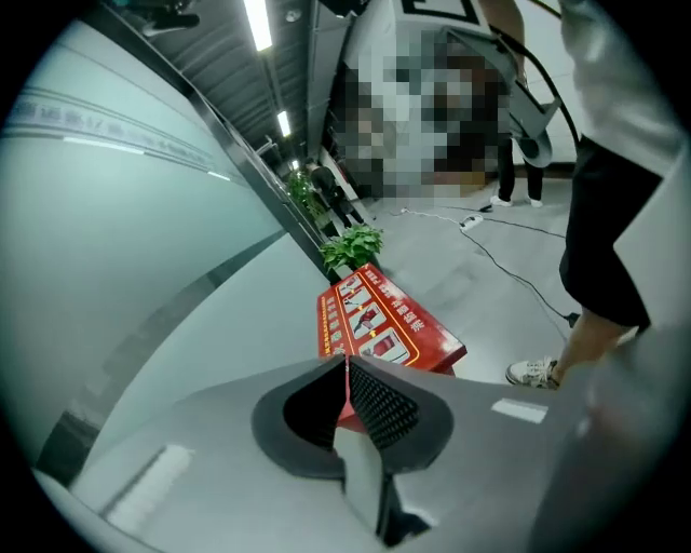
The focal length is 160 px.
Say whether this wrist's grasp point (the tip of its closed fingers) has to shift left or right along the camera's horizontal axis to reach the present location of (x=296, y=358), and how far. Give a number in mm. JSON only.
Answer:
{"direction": "left", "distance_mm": 135}

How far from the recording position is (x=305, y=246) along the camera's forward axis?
1.397m

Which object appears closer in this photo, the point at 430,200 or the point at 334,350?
the point at 334,350

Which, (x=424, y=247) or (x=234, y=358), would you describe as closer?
(x=234, y=358)

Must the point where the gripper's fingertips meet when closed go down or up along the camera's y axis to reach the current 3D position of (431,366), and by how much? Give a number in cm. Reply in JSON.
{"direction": "down", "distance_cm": 4.1}

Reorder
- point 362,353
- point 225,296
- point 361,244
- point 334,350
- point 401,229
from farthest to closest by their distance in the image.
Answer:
1. point 401,229
2. point 361,244
3. point 225,296
4. point 334,350
5. point 362,353

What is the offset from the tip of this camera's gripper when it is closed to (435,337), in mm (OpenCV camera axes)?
(96, 18, 55)

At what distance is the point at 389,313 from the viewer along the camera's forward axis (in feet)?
0.804

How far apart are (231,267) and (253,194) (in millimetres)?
964

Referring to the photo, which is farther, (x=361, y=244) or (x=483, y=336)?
(x=361, y=244)

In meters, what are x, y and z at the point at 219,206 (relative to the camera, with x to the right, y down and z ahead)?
(-0.475, -0.260, 0.496)

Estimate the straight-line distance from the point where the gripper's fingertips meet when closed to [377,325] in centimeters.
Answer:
13.8

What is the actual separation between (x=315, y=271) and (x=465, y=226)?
139.5 centimetres

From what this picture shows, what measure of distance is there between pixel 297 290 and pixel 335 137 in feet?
18.698

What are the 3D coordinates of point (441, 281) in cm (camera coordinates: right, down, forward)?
(64.5, 4.0, 99.4)

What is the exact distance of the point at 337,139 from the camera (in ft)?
13.932

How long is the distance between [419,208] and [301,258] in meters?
2.071

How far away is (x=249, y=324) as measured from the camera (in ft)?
1.045

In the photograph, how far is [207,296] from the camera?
26.0 cm

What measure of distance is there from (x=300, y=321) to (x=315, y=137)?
673.4 cm

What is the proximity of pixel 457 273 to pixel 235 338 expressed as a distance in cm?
117.4

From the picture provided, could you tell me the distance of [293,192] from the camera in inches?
130.87

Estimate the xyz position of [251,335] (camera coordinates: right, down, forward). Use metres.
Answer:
(-0.197, 0.126, 0.300)

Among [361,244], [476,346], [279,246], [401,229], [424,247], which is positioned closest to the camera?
[476,346]

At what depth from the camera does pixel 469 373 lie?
0.483 metres

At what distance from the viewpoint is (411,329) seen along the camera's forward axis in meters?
0.194

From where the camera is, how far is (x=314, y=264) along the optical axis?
1.454 meters
